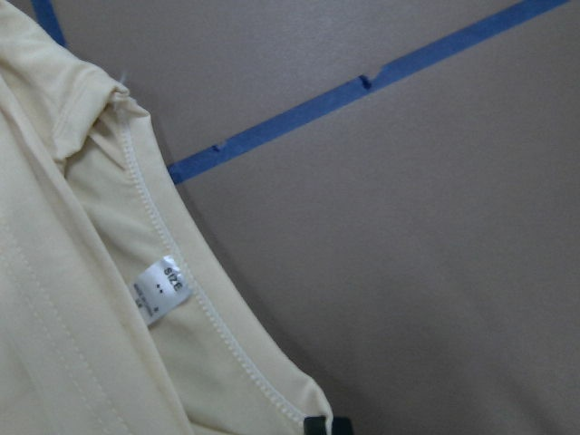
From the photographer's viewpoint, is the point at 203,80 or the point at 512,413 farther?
the point at 203,80

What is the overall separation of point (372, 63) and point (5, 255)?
0.605ft

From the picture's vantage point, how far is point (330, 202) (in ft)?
0.612

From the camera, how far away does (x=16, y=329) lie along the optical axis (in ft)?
0.569

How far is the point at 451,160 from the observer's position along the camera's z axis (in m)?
0.186

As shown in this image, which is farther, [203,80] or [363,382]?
[203,80]

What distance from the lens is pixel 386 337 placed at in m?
0.173

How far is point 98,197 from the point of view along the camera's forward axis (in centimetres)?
19.3

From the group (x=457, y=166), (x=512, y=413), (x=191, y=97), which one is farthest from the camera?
(x=191, y=97)

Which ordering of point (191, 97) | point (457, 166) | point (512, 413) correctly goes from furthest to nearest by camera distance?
point (191, 97) > point (457, 166) > point (512, 413)

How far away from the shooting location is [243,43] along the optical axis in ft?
0.689

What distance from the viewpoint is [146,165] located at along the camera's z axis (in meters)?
0.194

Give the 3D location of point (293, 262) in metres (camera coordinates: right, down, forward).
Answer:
(0.001, 0.020, 0.183)

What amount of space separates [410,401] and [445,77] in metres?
0.143

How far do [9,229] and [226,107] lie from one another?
0.359ft

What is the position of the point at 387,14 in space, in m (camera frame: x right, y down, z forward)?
(0.047, -0.098, 0.205)

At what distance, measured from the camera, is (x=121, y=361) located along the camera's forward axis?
0.561ft

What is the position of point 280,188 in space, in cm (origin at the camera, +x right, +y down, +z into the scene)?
(-0.5, -1.2, 19.0)

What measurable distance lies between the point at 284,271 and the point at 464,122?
0.344 ft

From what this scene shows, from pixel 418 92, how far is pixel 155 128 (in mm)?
126

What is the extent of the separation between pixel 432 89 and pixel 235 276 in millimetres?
125

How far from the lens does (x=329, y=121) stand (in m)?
0.196

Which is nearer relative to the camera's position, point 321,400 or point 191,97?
point 321,400
